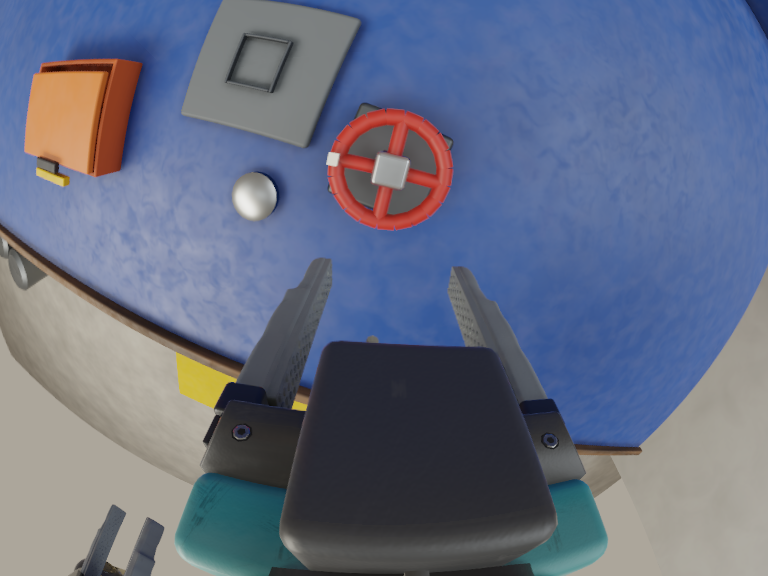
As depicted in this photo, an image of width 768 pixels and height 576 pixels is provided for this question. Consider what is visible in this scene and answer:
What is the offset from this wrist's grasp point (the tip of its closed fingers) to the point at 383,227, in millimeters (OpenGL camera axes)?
(-4, 44, -81)

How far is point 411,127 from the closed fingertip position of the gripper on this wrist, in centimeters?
12.8

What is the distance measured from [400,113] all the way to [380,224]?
0.093 m

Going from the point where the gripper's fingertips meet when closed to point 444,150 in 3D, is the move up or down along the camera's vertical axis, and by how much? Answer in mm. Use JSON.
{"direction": "up", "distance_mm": 102}

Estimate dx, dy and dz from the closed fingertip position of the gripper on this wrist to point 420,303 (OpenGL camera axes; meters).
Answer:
(0.049, -0.030, -0.270)

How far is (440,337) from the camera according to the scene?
46.6 centimetres

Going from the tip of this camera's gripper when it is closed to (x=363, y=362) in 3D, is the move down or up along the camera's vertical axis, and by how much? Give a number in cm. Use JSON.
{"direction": "down", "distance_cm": 1.9}

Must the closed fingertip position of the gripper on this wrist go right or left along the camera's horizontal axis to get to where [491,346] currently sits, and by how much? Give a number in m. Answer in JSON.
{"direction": "right", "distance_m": 0.035}

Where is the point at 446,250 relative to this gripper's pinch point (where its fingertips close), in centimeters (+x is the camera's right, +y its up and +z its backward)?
(8.1, 4.4, -23.2)

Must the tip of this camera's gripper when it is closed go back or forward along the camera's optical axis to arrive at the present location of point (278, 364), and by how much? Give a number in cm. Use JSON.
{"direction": "back", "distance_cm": 8.1}

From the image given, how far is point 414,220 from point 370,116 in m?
0.093

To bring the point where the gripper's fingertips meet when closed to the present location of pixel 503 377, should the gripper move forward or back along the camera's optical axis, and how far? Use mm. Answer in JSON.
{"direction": "back", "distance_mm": 124}

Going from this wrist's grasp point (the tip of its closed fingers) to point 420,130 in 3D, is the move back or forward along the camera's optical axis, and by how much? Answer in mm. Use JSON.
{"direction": "forward", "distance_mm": 44}

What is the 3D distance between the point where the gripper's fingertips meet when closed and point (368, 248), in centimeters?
23.8

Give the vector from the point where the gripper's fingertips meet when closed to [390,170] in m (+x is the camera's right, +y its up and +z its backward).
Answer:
(0.001, 0.084, -0.054)

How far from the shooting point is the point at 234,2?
227 millimetres

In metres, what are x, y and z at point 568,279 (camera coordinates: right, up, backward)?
(0.293, 0.013, -0.417)

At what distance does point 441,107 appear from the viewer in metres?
0.316

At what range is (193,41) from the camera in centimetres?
25.7

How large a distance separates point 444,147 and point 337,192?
9.4 cm
